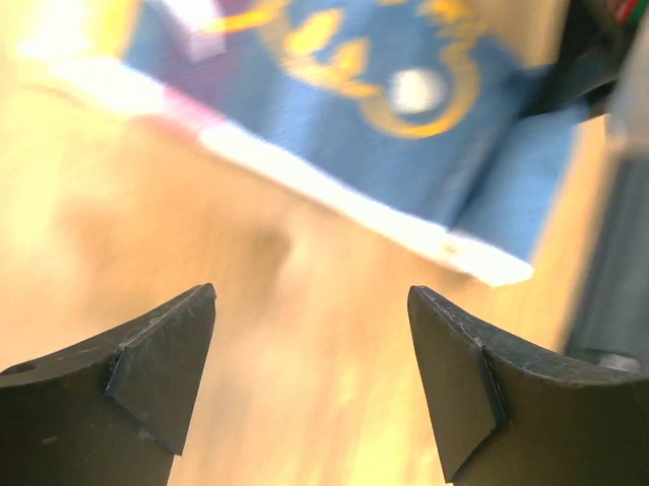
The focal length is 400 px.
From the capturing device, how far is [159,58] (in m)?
0.175

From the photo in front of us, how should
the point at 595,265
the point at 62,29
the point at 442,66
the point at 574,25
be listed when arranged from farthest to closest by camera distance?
the point at 595,265
the point at 442,66
the point at 574,25
the point at 62,29

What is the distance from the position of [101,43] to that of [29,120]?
44 millimetres

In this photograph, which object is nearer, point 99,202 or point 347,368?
point 99,202

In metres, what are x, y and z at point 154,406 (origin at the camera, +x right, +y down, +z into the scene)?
(-0.042, 0.041, 0.098)

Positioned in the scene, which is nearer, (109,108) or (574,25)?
(109,108)

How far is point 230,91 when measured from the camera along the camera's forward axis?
0.187 m

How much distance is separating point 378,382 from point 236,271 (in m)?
0.115

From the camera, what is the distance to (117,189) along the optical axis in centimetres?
18.1

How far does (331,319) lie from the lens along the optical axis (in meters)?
0.229

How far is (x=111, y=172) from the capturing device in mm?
179

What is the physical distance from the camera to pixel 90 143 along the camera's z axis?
174 millimetres

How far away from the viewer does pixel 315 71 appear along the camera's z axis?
0.203 meters

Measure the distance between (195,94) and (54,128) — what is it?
6.1 centimetres

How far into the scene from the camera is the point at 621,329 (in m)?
0.327

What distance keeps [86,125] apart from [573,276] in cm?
32.8

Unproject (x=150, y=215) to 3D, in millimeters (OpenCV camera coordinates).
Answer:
(-82, -13, 187)

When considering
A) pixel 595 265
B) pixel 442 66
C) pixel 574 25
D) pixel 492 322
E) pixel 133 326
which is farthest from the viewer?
pixel 595 265

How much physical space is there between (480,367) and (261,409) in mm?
170

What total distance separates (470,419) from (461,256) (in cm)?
15.4

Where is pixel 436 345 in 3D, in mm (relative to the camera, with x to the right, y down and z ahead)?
(32, 29, 113)

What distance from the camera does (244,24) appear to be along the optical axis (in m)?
0.187

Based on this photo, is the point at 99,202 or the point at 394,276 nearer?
the point at 99,202
